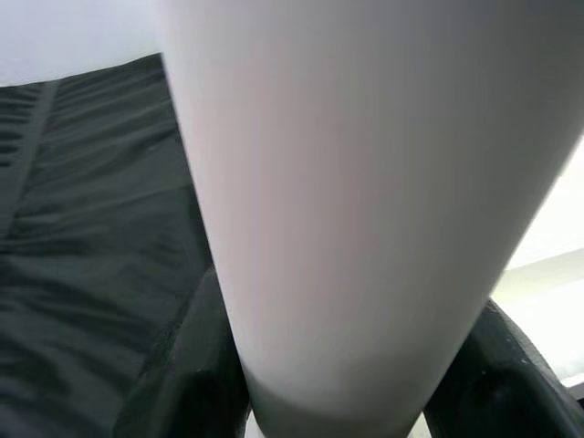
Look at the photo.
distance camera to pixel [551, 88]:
3.8 centimetres
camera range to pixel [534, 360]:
6.0 centimetres
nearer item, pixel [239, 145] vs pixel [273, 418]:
pixel [239, 145]
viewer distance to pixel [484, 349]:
6.1 centimetres
